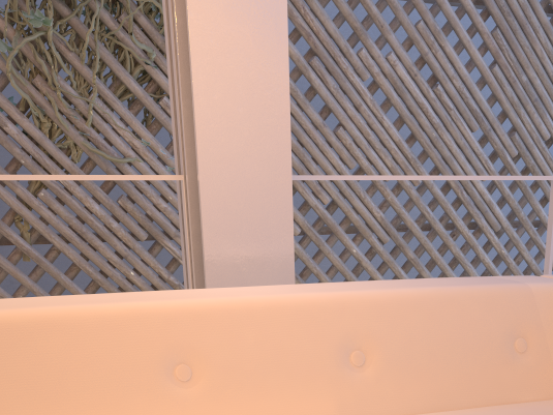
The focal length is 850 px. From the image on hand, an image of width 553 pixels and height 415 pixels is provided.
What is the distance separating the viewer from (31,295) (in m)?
4.24

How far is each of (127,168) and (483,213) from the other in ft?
4.66

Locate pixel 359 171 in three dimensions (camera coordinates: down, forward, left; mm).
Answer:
(-122, 3394, -305)

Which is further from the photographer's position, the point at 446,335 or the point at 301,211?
the point at 301,211

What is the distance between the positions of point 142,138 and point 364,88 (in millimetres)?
819

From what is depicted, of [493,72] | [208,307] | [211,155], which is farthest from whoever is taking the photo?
[493,72]

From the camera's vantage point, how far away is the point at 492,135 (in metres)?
3.56

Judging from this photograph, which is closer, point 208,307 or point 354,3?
point 208,307

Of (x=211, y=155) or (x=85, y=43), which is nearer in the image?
(x=211, y=155)

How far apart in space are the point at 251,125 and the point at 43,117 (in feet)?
5.19

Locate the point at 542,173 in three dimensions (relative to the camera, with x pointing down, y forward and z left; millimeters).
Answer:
(-141, 3703, -1084)

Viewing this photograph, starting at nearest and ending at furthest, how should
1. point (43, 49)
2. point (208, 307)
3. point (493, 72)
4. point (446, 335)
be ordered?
point (208, 307)
point (446, 335)
point (43, 49)
point (493, 72)

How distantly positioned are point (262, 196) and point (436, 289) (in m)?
0.40

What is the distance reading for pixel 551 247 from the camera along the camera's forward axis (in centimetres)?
173

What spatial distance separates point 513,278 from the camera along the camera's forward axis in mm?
1250

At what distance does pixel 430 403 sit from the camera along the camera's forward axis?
1088mm

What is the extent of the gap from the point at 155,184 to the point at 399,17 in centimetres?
106

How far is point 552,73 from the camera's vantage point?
367 centimetres

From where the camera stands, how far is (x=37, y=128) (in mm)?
2874

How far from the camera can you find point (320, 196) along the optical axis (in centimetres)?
326

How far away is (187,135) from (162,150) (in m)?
1.55

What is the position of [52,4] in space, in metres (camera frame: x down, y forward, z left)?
(-0.51, 2.85, 0.62)

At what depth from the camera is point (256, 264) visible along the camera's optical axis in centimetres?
145
